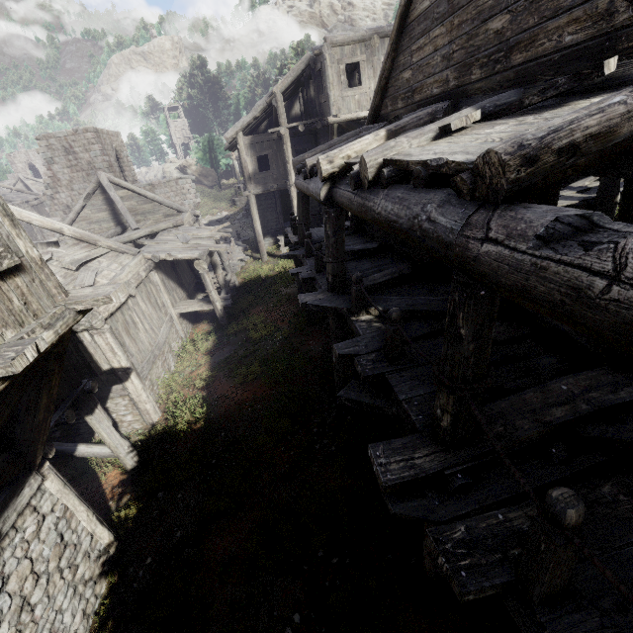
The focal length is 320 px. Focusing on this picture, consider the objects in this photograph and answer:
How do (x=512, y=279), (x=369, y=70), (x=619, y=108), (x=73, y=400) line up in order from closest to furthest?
(x=512, y=279), (x=619, y=108), (x=73, y=400), (x=369, y=70)

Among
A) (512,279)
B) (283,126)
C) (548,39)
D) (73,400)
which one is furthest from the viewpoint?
(283,126)

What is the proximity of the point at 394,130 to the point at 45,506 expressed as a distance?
9.25 meters

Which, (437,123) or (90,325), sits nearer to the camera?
(437,123)

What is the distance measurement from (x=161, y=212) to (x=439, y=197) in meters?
22.1

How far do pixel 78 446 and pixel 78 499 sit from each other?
271 cm

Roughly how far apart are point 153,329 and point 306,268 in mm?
7600

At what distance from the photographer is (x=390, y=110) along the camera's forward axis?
8336 millimetres

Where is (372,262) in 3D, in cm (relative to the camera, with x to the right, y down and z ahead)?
(146, -140, 824)

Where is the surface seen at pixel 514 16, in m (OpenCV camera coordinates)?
(2.62, -3.97, 4.19)

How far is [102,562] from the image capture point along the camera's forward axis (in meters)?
6.62

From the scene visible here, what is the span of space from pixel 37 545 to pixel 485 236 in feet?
26.2

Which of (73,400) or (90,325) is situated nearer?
(73,400)

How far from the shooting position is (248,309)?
644 inches

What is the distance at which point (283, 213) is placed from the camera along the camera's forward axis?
2564cm

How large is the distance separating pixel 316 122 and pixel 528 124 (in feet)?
54.0

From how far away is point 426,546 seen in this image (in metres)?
4.18

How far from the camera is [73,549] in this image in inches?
236

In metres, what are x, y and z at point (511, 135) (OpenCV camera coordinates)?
(1.81, -1.67, 2.93)

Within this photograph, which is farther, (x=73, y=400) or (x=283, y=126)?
(x=283, y=126)

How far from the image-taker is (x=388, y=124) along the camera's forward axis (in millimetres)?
6703

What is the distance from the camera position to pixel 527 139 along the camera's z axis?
2205 mm

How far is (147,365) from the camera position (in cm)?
1161
